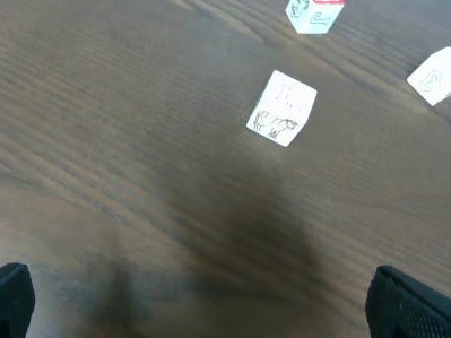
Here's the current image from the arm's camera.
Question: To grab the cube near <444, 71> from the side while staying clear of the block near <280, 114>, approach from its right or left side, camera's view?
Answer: Right

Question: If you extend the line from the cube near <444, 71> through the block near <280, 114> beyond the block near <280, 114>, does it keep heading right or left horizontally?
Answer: Left

